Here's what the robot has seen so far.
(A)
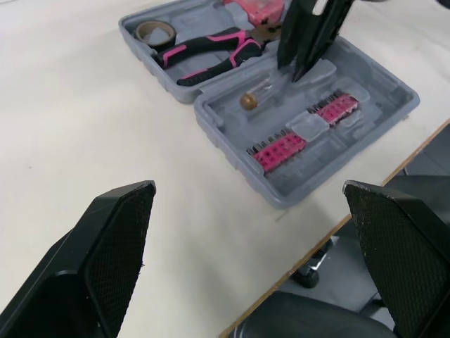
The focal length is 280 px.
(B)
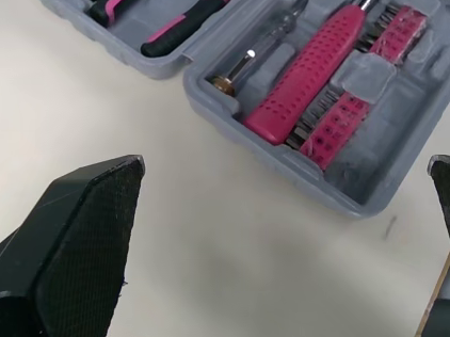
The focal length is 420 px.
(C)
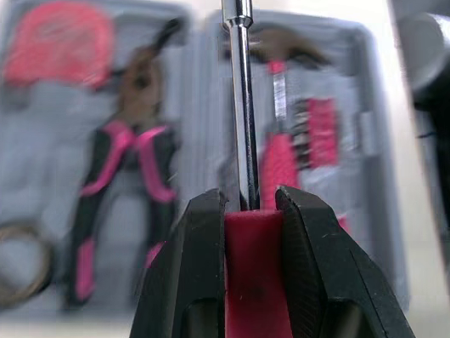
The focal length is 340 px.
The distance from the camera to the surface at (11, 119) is 18.9 cm.
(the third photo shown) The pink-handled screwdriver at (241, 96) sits 10.1 cm from the camera.
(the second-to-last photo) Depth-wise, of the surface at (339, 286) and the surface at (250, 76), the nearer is the surface at (339, 286).
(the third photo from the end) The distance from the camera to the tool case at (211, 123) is 22.2 cm.
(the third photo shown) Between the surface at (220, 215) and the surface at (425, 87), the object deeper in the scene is the surface at (425, 87).
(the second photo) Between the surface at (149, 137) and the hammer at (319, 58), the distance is 10.0 cm.
